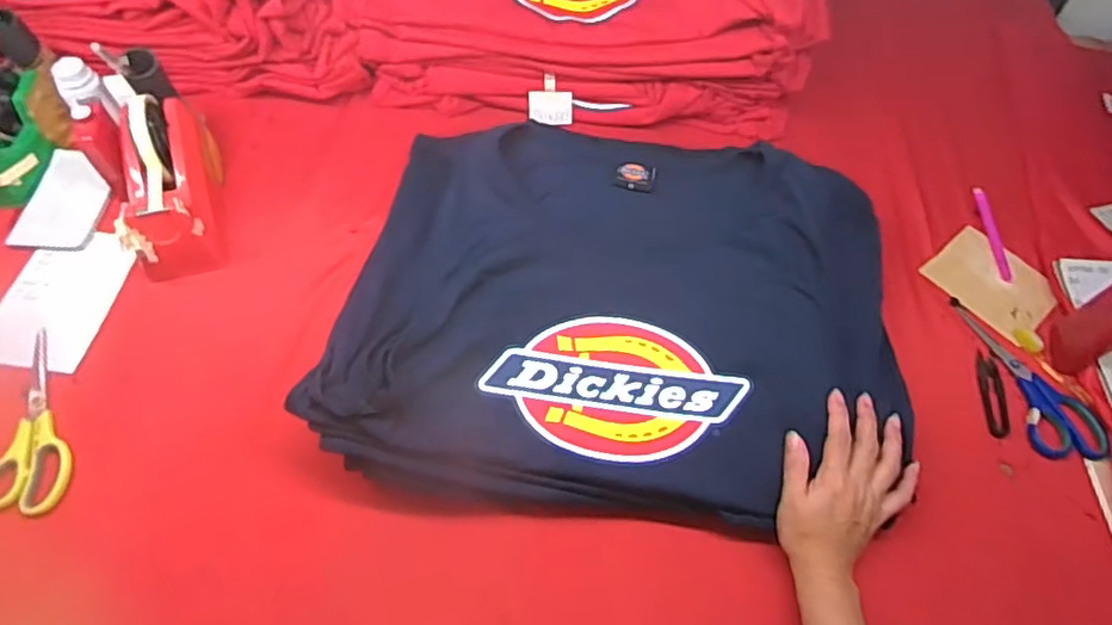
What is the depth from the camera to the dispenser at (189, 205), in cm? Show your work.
Edges: (166, 98), (175, 278)
Physical size parallel to the image plane ≈ 18.8 cm
Apparent size = √((175 − 166)² + (278 − 98)²) = 180 px
Focal length ≈ 670 px
Depth = focal length × physical size / apparent size = 670 × 18.8 / 180 = 70.0 cm
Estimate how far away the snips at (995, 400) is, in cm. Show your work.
Edges: (982, 351), (1001, 439)
Physical size parallel to the image plane ≈ 9.1 cm
Apparent size = √((1001 − 982)² + (439 − 351)²) = 90 px
Depth = focal length × physical size / apparent size = 670 × 9.1 / 90 = 67.7 cm
